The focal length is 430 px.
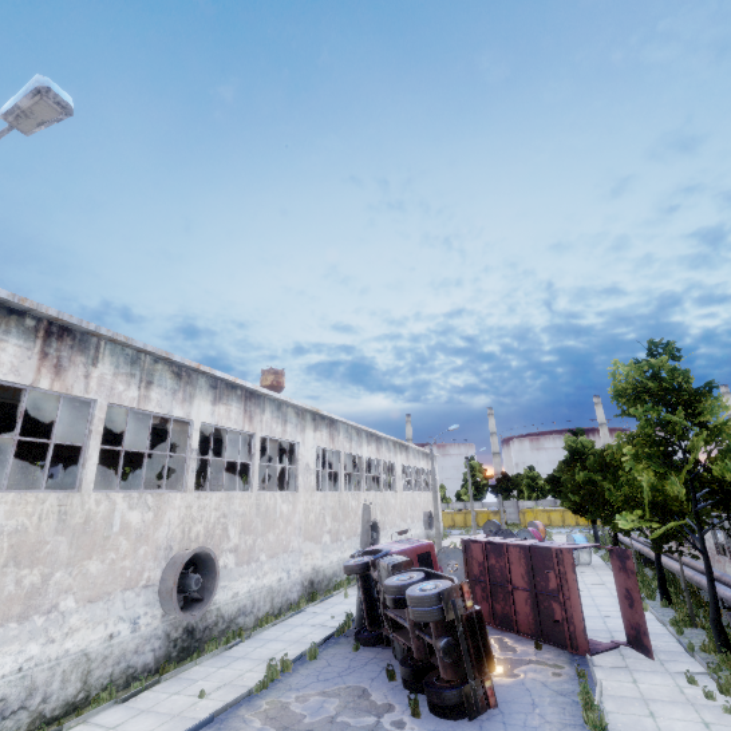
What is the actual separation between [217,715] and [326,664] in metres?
4.03

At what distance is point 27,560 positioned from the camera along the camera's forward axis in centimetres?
1084

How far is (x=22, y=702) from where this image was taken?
34.3 ft

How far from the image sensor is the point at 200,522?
16366 millimetres

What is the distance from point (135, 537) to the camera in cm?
1374

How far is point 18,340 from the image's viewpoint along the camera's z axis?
1112cm

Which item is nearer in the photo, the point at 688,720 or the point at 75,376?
the point at 688,720

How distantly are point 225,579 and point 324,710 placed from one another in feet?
24.9

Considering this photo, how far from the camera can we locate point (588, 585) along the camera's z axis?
24227 millimetres

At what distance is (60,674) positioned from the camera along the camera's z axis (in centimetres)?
1130

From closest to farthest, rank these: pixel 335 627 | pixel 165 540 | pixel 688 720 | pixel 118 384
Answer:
1. pixel 688 720
2. pixel 118 384
3. pixel 165 540
4. pixel 335 627

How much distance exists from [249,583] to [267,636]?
2.19 m

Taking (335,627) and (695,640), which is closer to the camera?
(695,640)

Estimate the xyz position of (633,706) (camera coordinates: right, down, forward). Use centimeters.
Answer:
(651, 825, 1074)

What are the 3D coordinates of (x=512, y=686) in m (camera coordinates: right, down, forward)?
(4.00, 8.74, 12.10)

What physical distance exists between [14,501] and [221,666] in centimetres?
839

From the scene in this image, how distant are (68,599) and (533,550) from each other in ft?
47.9

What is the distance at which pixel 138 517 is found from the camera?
13.9m

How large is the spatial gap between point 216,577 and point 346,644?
208 inches

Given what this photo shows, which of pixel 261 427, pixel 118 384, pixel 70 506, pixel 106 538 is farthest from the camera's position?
pixel 261 427

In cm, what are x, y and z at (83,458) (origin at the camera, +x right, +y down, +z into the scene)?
(-814, 268, 1257)

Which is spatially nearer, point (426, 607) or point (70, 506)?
point (426, 607)

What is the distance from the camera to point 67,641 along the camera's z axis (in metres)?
11.5
